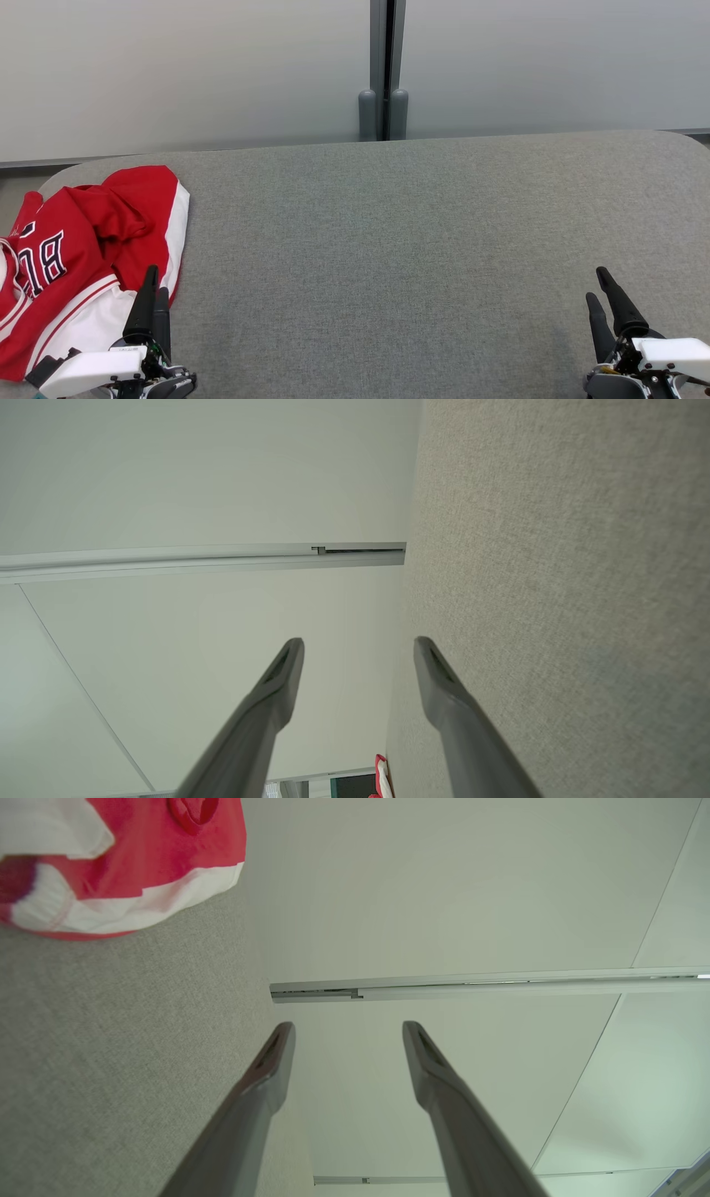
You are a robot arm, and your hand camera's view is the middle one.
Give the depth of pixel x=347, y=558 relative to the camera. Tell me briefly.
Around 66.6 cm.
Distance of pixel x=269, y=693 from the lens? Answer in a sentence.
I'd estimate 7.8 cm.
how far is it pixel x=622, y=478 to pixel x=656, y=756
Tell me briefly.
Straight line: 9.4 cm.
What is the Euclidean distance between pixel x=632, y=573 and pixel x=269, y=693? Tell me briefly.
Best guess: 12.4 cm.
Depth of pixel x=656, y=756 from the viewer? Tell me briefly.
8.2 cm or so.
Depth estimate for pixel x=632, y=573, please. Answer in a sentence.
I'd estimate 8.9 cm.
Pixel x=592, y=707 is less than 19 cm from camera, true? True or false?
True
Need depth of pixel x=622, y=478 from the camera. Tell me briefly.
Roughly 9.0 cm from the viewpoint.
